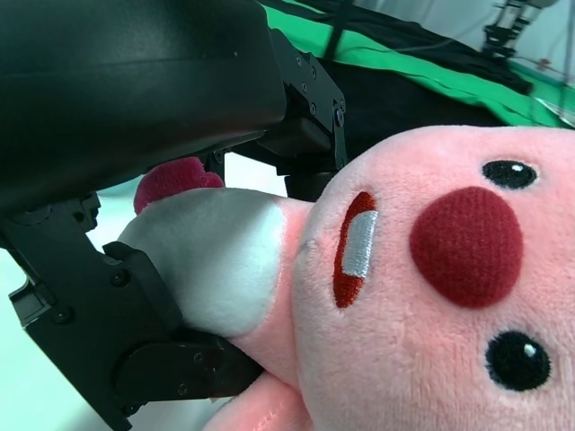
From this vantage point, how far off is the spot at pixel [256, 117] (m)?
Approx. 0.084 m.
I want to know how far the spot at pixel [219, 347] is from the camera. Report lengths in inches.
Approx. 3.8 in.
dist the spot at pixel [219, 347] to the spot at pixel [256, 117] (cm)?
Approx. 6.2 cm.
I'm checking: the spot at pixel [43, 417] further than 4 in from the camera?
Yep.
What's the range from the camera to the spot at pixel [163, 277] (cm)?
Approx. 10.2 cm.
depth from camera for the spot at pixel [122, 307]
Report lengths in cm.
Approx. 8.5 cm.
